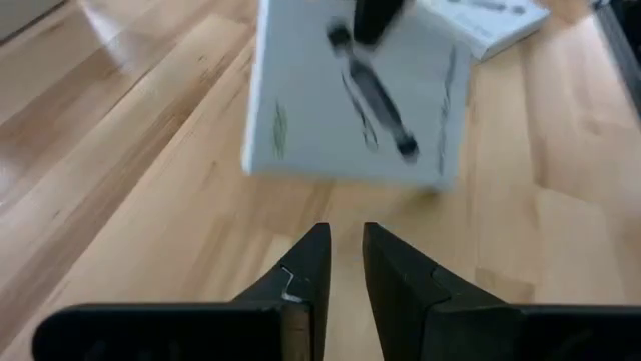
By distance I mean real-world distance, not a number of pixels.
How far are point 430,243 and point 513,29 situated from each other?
8.99 inches

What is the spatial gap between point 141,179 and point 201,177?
31 mm

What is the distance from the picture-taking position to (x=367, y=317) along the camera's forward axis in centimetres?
14.7

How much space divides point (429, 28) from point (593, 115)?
20.3 centimetres

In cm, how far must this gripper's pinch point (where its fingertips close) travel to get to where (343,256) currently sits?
5.5

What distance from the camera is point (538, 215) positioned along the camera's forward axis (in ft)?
0.629

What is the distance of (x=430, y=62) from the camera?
14.4 centimetres

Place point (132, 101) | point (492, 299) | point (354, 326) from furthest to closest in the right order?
point (132, 101)
point (354, 326)
point (492, 299)

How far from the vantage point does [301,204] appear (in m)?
0.176

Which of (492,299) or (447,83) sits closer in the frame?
(492,299)

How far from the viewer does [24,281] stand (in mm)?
137

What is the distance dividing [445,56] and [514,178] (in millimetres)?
103

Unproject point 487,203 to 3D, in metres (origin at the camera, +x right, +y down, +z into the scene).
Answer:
(0.097, 0.012, 0.192)

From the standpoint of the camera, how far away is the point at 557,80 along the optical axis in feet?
0.908

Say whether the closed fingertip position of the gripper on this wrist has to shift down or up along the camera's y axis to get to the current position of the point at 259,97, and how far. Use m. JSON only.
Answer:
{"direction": "up", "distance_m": 0.052}

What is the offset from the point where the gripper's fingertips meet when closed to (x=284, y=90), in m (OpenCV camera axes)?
(-0.025, -0.055, 0.017)

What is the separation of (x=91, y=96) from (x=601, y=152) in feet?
1.139

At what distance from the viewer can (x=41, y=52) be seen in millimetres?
215

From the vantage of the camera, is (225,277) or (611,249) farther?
(611,249)

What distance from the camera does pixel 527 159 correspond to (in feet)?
0.712

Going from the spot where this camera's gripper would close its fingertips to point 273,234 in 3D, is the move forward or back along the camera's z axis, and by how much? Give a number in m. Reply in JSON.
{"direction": "forward", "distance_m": 0.054}

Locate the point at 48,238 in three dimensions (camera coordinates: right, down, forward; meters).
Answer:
(-0.127, 0.025, 0.148)

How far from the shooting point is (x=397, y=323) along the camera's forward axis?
7.4 centimetres

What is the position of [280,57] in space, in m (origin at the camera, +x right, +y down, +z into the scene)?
(-0.016, -0.048, 0.124)

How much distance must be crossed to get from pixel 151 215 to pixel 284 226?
2.62 inches

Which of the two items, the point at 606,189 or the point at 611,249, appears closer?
the point at 611,249

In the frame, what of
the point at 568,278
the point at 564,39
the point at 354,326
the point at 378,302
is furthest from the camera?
the point at 564,39
